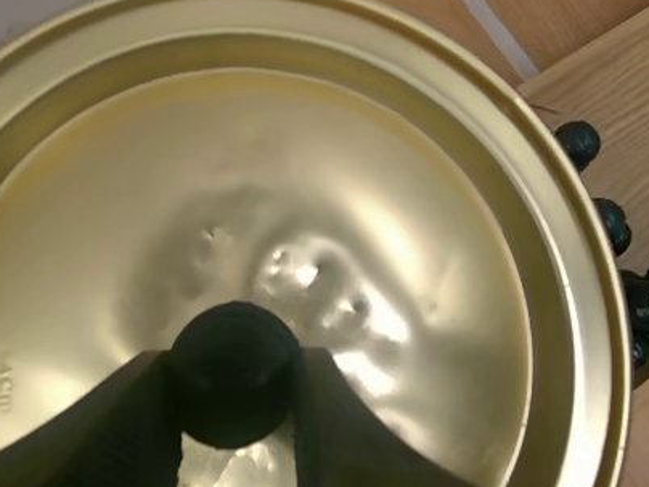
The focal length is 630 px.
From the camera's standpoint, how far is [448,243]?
5.94 inches

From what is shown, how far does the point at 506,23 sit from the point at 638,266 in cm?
15.2

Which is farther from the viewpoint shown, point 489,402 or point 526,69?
point 526,69

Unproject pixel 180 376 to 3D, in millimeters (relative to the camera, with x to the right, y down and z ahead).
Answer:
(-28, 26, 121)

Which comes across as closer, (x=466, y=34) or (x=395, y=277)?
(x=395, y=277)

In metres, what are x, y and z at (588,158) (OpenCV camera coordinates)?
(0.118, -0.038, 0.281)

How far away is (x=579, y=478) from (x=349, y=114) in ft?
0.323

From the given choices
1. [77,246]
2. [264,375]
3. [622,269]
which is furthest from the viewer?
[622,269]

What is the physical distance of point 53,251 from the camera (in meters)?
0.144

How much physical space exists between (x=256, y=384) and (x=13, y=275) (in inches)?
2.64

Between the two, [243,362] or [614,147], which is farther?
[614,147]

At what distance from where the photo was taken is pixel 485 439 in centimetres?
14.7

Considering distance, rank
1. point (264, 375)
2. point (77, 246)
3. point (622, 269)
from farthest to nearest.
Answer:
point (622, 269) > point (77, 246) > point (264, 375)

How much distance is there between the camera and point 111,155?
0.484 ft

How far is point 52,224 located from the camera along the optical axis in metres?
0.145

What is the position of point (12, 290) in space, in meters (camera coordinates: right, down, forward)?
(-0.073, 0.011, 0.143)

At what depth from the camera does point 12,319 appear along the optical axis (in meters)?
0.143

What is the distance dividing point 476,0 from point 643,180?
0.136 m

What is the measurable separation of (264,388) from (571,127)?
8.50 inches

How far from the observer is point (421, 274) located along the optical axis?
15.0 centimetres

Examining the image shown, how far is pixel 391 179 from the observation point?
0.151 meters

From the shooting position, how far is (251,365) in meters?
0.121

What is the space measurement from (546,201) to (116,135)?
0.103 meters
